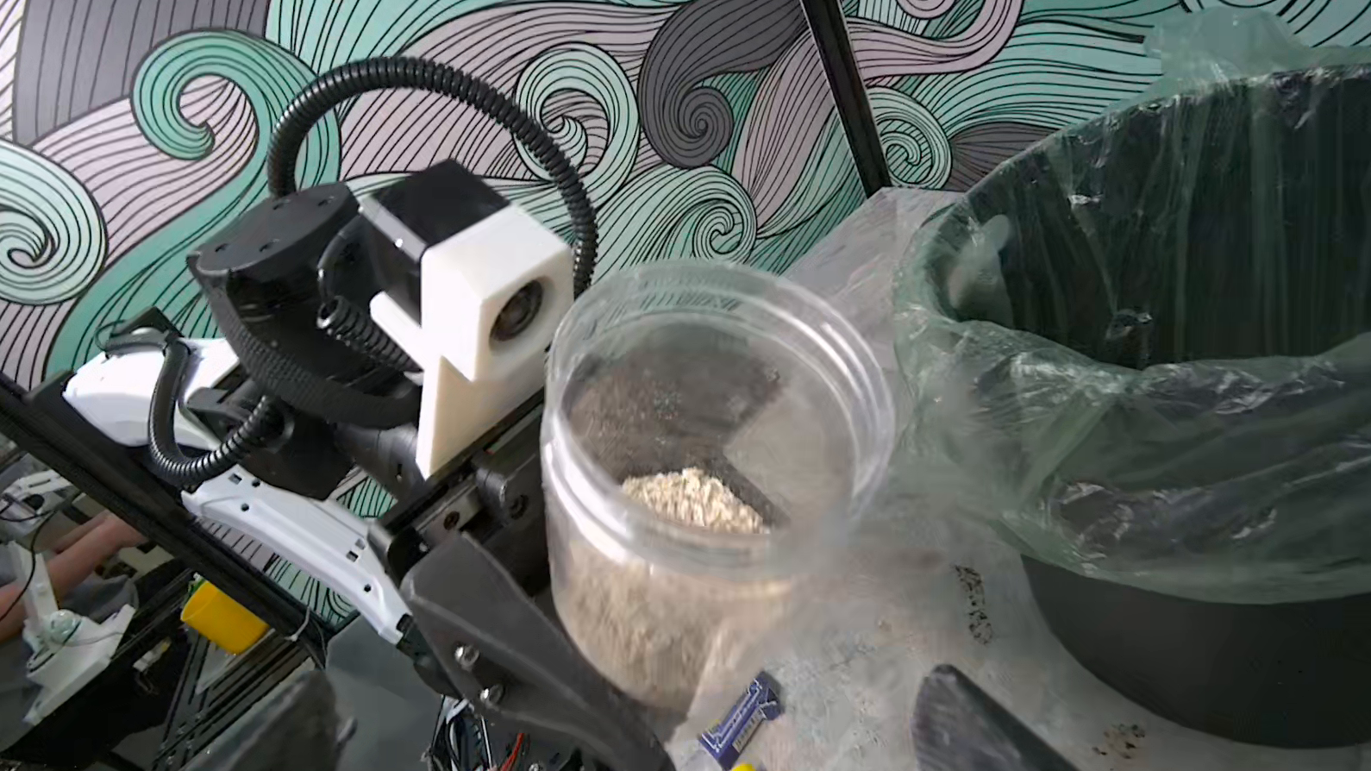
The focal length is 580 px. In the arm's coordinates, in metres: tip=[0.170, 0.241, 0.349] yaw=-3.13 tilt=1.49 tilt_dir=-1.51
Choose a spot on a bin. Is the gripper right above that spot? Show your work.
Bin: pixel (1248, 664)
Spot straight below the gripper: below the picture
Error right in the picture ~ 0.180 m
Error up in the picture ~ 0.106 m
Picture right, in the arm's axes = (cos(yaw), sin(yaw)) = (cos(-3.13), sin(-3.13)) = (-1.000, -0.012)
Picture up, in the arm's axes = (-sin(yaw), cos(yaw)) = (0.012, -1.000)
Move = error right * picture right + error up * picture up = 0.180 * (-1.000, -0.012) + 0.106 * (0.012, -1.000) = (-0.179, -0.108) m
New position = tip + move = (0.170, 0.241) + (-0.179, -0.108) = (-0.009, 0.133) m
Length of the move = sqrt((-0.179)**2 + (-0.108)**2) = 0.209 m
Lined up (within 0.02 m)? 0.209 >= 0.02, so no
